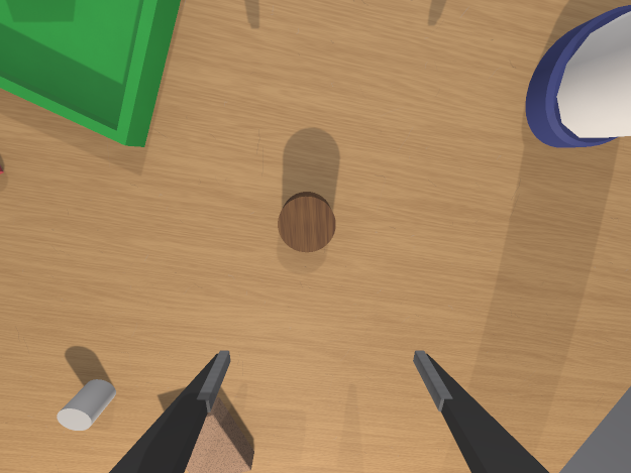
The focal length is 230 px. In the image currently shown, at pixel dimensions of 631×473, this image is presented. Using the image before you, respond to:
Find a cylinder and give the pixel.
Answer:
(306, 222)

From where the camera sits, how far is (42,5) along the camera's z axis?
157mm

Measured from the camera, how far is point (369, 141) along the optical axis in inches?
7.73

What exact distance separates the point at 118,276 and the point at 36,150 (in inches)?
4.86

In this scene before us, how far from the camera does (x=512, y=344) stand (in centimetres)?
27.4

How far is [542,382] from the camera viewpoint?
0.970 feet

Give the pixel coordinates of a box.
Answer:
(220, 447)

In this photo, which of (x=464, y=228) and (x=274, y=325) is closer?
(x=464, y=228)

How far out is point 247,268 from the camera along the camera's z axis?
23.0cm

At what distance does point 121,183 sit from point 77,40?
0.101m

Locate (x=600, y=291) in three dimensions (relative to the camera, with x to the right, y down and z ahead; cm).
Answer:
(31.0, 6.0, 25.4)

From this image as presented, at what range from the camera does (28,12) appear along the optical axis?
15.8cm

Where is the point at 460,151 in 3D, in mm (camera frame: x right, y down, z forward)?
(126, -74, 202)

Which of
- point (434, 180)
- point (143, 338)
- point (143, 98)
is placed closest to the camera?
point (143, 98)

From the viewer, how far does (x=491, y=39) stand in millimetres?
177

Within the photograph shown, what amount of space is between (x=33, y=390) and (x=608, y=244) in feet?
2.166

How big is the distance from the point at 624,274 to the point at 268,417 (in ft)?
1.443

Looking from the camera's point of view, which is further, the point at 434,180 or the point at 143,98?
the point at 434,180

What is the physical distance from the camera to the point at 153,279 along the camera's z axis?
0.229 m
